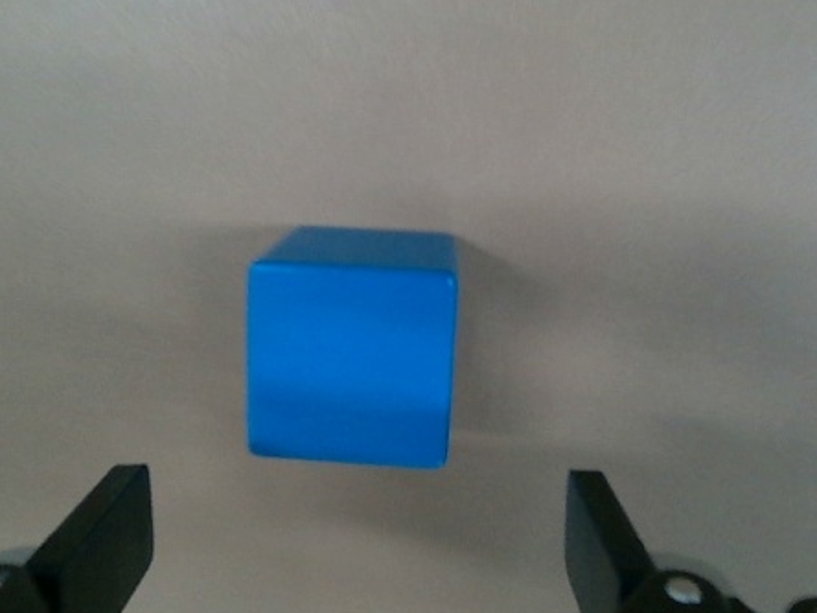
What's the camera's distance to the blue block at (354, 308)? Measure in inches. 6.3 in.
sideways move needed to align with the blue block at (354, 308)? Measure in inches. Left: 0.1 in.
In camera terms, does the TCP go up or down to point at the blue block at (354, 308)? Up.
